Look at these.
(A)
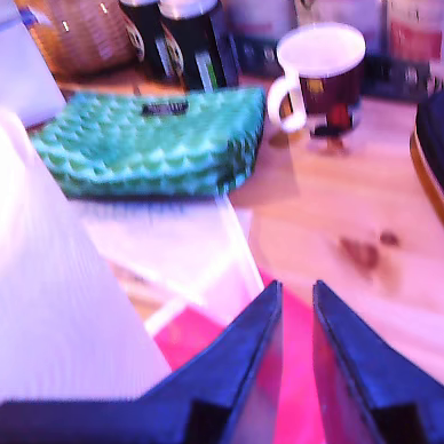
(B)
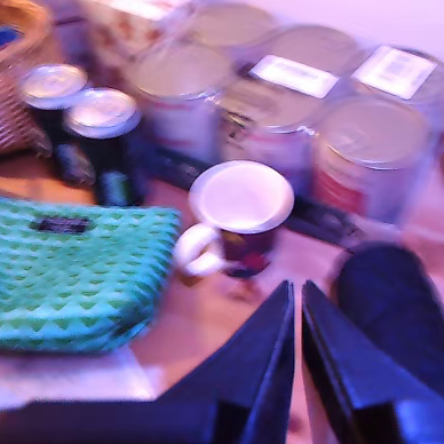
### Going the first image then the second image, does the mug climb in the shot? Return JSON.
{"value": "no"}

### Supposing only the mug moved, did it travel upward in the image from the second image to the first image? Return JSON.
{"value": "yes"}

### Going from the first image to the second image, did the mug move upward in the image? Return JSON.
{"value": "no"}

